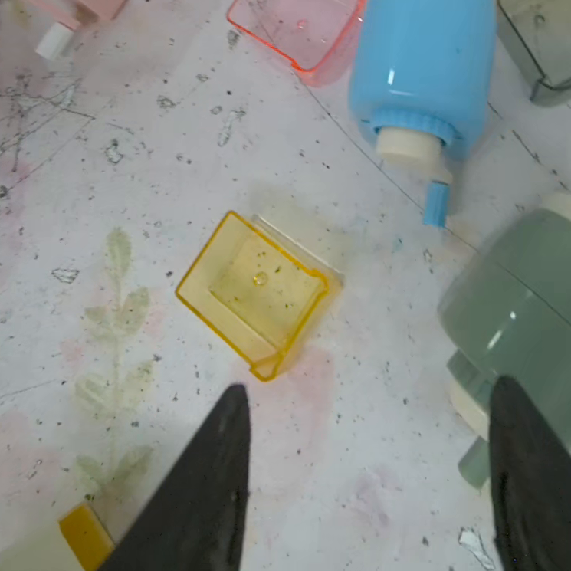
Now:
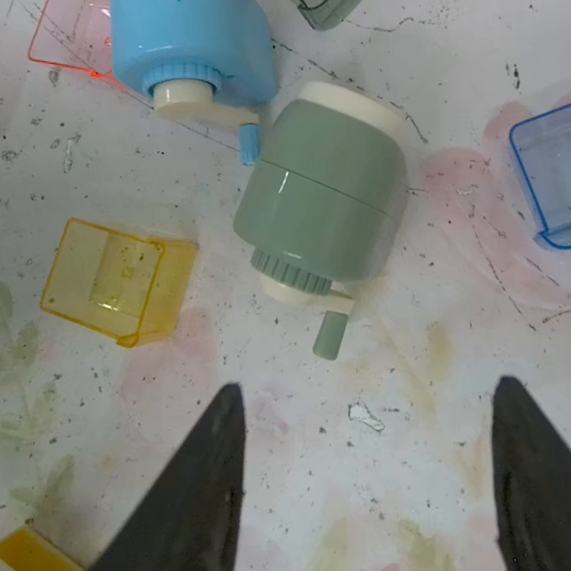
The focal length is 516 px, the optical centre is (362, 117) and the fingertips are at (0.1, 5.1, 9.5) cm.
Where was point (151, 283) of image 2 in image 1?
[303, 317]
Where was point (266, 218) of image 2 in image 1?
[492, 333]
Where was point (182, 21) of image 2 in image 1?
[451, 73]
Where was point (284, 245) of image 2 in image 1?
[501, 367]
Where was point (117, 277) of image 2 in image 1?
[247, 279]
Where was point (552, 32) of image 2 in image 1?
out of view
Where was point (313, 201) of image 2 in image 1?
[551, 336]
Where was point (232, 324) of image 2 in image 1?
[356, 383]
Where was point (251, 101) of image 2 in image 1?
[453, 159]
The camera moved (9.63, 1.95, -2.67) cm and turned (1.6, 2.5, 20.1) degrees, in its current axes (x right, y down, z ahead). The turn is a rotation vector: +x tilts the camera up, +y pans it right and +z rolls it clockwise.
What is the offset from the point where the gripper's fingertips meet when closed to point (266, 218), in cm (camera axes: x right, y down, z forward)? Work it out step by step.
Same point in image 1: (492, 333)
Lens distortion: small
With the camera's turn undone = (492, 333) rotated by (-1.6, -2.5, -20.1) degrees = (538, 293)
Parallax in x = 538 - 266 = 272 px
Pixels from centre = 538 - 362 = 176 px
Depth = (focal length · move right - pixels from centre · move ahead) / parallax = (516 · 9.63 - 176 · (-2.67)) / 272 = (4969.08 - (-469.92)) / 272 = 5439 / 272 = 20.0 cm
Right of the camera ≈ -3.7 cm
Down from the camera ≈ 3.7 cm
From the fingertips = (right, down, depth) - fingertips = (-3.7, 3.7, 20.0) - (0.1, 5.1, 9.5) = (-3.8, -1.4, 10.5) cm
Between the fingers? no
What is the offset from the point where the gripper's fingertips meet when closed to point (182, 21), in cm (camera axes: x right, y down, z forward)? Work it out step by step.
Same point in image 1: (451, 73)
Lens distortion: small
With the camera's turn undone = (451, 73) rotated by (-1.6, -2.5, -20.1) degrees = (410, 64)
Parallax in x = 410 - 182 = 228 px
Pixels from centre = 410 - 362 = 48 px
Depth = (focal length · move right - pixels from centre · move ahead) / parallax = (516 · 9.63 - 48 · (-2.67)) / 228 = (4969.08 - (-128.16)) / 228 = 5097.24 / 228 = 22.4 cm
Right of the camera ≈ -7.8 cm
Down from the camera ≈ -3.9 cm
From the fingertips = (right, down, depth) - fingertips = (-7.8, -3.9, 22.4) - (0.1, 5.1, 9.5) = (-7.9, -9.0, 12.9) cm
Between the fingers? no
